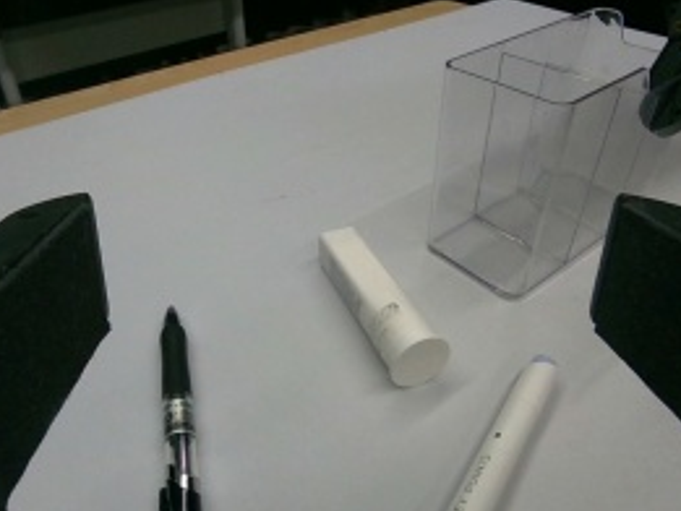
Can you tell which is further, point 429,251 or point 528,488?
point 429,251

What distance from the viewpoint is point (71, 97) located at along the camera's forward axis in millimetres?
518

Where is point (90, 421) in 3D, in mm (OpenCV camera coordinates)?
(-101, 66, 222)

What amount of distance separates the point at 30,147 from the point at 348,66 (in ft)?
0.929

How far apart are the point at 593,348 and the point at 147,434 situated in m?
0.193

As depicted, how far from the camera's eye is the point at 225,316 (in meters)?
0.270

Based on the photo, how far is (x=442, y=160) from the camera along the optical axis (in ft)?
0.895

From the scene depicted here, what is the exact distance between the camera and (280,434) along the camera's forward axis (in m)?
0.219

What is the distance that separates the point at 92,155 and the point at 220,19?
1.668 metres

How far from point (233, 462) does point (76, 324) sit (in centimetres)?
14.1

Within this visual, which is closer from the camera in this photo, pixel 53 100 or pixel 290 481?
pixel 290 481

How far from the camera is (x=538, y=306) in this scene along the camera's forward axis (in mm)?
278

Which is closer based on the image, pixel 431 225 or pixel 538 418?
pixel 538 418

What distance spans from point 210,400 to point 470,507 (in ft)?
0.354

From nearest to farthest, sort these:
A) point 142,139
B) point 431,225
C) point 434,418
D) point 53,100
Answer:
point 434,418 < point 431,225 < point 142,139 < point 53,100

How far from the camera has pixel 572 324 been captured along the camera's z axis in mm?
268

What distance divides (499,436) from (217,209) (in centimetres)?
20.9

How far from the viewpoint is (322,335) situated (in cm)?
26.1

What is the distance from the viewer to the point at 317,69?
1.699ft

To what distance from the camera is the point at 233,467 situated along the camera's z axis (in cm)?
20.7

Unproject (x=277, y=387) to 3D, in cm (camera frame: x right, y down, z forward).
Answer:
(-2.7, 5.5, 23.7)

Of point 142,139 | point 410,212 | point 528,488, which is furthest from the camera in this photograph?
point 142,139

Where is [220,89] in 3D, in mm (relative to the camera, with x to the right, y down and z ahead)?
(-104, -143, 482)
